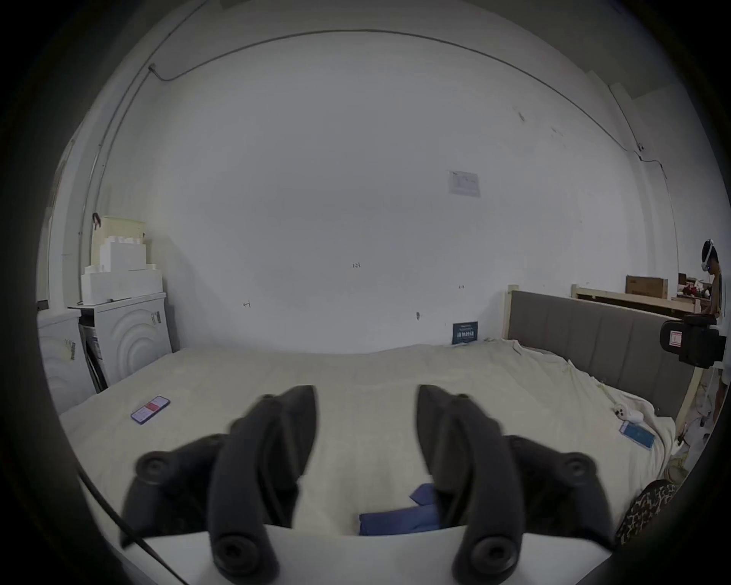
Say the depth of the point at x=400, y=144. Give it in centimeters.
109.2 cm, roughly.

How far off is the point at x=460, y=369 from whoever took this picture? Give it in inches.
I'd say 32.5 in.

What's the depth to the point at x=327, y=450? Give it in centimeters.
Around 42.8 cm.

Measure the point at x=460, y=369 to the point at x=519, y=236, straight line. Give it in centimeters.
Best guess: 102.2 cm.

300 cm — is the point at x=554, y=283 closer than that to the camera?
Yes.

